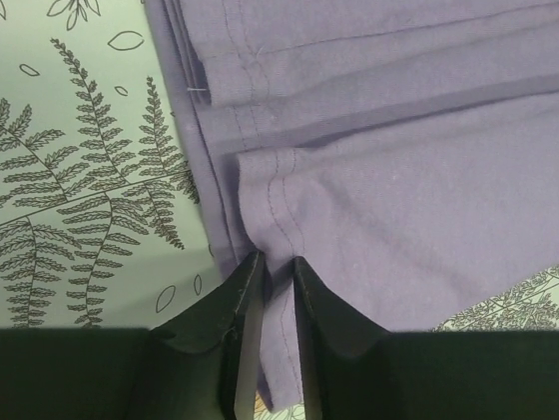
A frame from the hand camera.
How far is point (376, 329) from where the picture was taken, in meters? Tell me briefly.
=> In this image, the depth of point (376, 329) is roughly 0.078 meters.
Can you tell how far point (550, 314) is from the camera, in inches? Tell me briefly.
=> Point (550, 314) has a depth from the camera of 10.0 inches.
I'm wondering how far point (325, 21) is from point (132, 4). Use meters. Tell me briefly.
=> The distance separating point (132, 4) and point (325, 21) is roughly 0.065 meters.
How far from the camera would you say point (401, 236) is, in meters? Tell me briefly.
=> The distance from the camera to point (401, 236) is 0.179 meters.
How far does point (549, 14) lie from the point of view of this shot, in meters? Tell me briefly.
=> Point (549, 14) sits 0.174 meters from the camera.
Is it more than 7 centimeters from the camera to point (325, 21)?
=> yes
